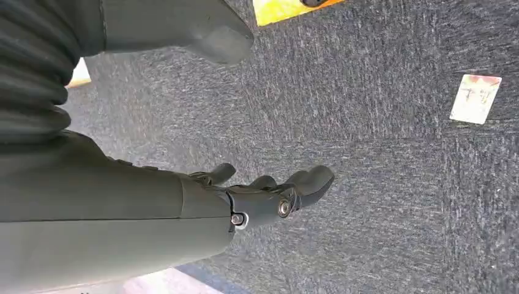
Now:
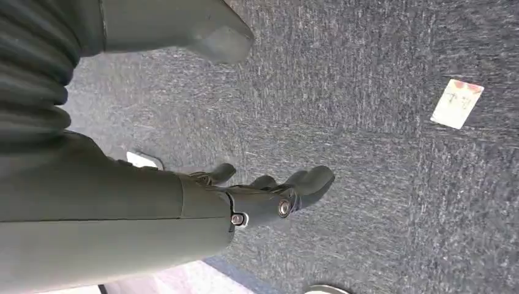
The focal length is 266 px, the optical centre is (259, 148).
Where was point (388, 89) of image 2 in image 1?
[400, 94]
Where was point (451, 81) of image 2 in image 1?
[465, 77]
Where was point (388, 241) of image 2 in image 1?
[426, 253]
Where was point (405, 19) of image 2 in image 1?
[406, 23]
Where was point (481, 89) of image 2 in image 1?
[499, 79]
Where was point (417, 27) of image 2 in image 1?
[419, 28]
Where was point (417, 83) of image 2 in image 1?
[429, 83]
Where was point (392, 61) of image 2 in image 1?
[400, 65]
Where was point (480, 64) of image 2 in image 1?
[492, 55]
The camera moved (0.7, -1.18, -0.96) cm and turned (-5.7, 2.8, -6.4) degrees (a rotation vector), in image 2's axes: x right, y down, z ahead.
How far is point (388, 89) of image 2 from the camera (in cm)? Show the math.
In image 1: (400, 94)
Lens distortion: small
Corrected for the turn = (400, 94) rotated by (5.7, -2.8, 6.4) degrees = (393, 83)
Parallax in y = 83 - 89 = -6 px, too small to triangulate
Depth ≈ 56.9 cm
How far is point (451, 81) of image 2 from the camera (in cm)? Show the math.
In image 1: (465, 77)
Lens distortion: small
Corrected for the turn = (465, 77) rotated by (5.7, -2.8, 6.4) degrees = (458, 74)
Parallax in x = 458 - 451 = 7 px, too small to triangulate
Depth ≈ 49.9 cm
